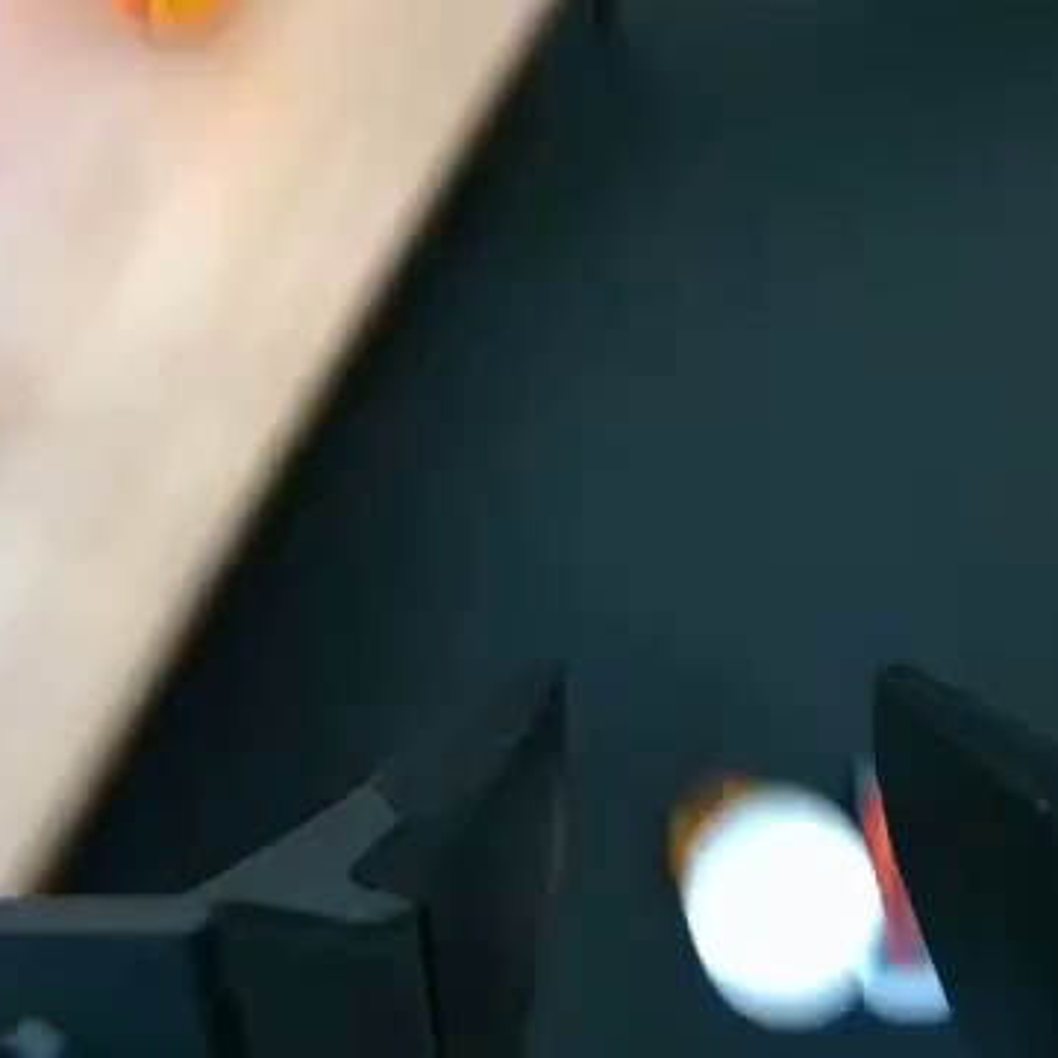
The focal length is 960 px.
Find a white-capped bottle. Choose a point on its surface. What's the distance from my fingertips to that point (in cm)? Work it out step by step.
Where the fingertips would meet: pixel (725, 705), depth ≈ 11.0 cm
White-capped bottle: pixel (783, 894), depth ≈ 21.7 cm
Ahead = object depth - fingertip depth = 21.7 - 11.0 = 10.7 cm
Right of the fingertips ≈ 2.3 cm
Down from the fingertips ≈ 6.2 cm
Distance = sqrt(ahead^2 + right^2 + down^2) = sqrt(10.7^2 + 2.3^2 + 6.2^2) = 12.6 cm
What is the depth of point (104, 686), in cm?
23.0
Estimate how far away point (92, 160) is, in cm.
24.9
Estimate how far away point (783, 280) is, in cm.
30.4
